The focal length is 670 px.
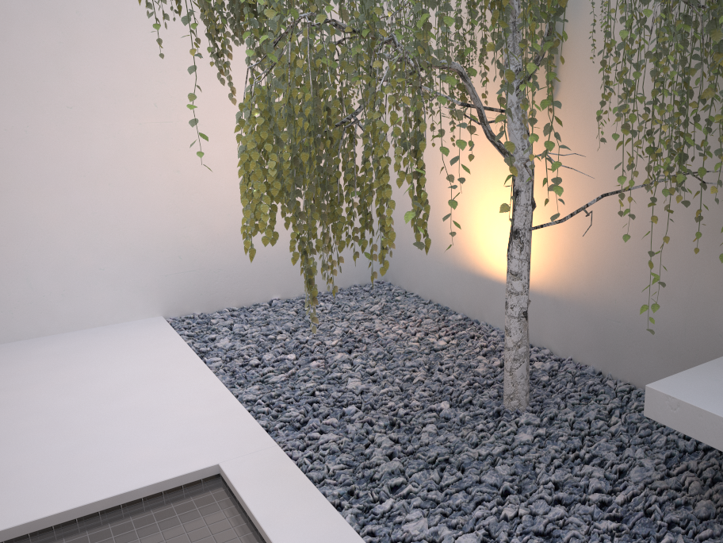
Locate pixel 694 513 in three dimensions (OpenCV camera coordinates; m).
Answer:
(1.04, 0.76, 1.87)

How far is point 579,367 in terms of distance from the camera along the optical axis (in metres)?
3.10

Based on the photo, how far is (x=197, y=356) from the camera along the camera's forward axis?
3693 millimetres

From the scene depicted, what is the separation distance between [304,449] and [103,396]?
1.11 m

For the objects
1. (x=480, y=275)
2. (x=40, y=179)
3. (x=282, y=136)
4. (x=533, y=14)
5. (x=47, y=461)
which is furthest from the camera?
(x=40, y=179)

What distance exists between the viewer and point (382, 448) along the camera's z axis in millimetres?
2557

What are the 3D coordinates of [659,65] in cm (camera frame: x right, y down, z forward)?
(104, -75, 228)

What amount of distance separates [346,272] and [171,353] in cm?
150

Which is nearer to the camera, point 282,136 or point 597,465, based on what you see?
point 282,136

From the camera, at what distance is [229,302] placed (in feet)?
15.3

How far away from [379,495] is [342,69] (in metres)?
1.33

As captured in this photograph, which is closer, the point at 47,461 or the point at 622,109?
the point at 622,109

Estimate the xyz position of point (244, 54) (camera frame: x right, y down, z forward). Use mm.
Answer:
(-686, -1284, 4422)

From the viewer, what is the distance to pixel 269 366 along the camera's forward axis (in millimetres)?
3559

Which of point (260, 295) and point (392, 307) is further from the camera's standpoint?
point (260, 295)

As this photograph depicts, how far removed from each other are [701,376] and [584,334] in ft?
3.98

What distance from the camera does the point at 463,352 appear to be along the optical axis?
3.45m

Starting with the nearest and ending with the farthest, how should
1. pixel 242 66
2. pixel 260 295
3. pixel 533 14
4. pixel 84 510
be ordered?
pixel 533 14 → pixel 84 510 → pixel 242 66 → pixel 260 295

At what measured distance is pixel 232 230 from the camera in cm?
458

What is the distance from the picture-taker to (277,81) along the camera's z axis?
162 cm

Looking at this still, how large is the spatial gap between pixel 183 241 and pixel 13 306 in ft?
2.97

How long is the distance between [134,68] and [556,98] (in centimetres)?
240

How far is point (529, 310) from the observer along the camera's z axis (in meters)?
3.48
